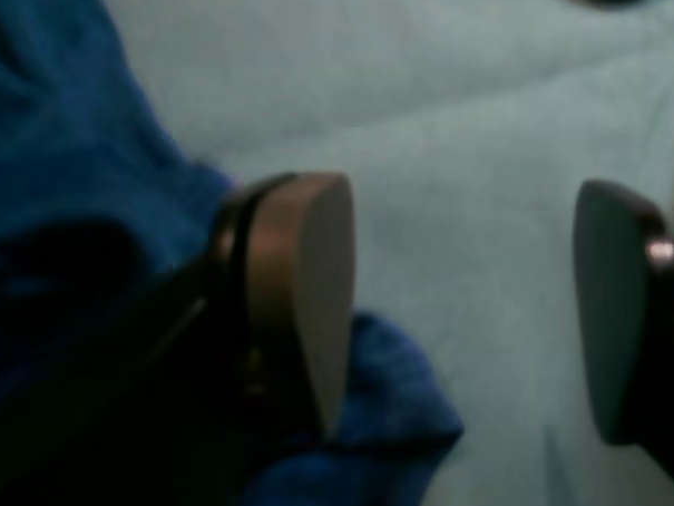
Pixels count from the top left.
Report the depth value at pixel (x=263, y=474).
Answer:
6.5 in.
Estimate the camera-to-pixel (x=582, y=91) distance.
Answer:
7.2 in.
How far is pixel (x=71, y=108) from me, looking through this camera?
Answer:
7.5 in.
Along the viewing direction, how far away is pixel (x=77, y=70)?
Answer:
7.6 in.
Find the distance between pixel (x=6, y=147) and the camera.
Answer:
7.4 in.
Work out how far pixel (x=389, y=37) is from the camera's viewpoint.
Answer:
7.5 in.
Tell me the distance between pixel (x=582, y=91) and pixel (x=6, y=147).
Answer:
6.6 in.
